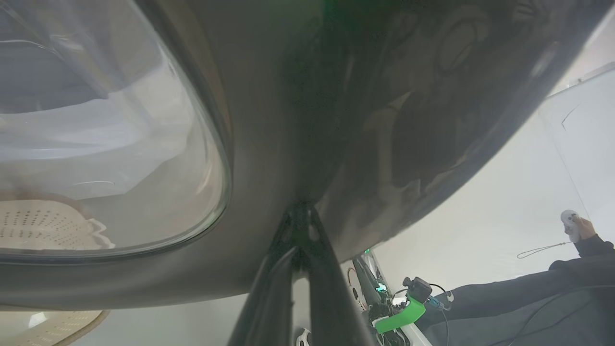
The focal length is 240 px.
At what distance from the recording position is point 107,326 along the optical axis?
0.41 meters

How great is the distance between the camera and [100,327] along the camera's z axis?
407 mm

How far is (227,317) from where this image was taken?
59.8cm
